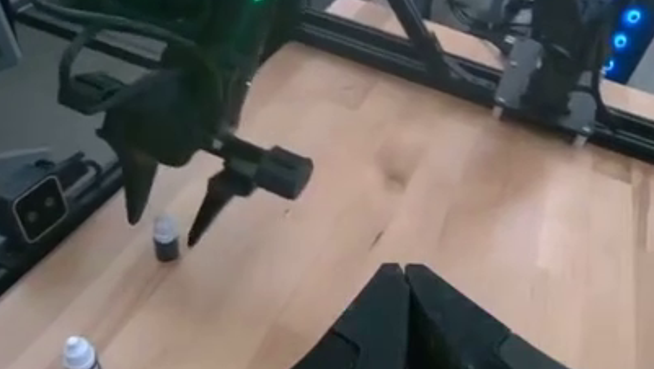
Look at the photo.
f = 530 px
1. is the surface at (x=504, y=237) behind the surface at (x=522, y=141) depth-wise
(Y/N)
N.
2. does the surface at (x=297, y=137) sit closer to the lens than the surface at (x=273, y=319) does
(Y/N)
N.
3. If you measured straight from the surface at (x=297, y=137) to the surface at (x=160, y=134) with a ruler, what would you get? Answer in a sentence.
I'd say 25.5cm.
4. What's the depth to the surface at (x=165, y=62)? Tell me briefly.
Looks like 35.0cm.
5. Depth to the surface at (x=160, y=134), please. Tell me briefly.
Depth: 34.1cm.
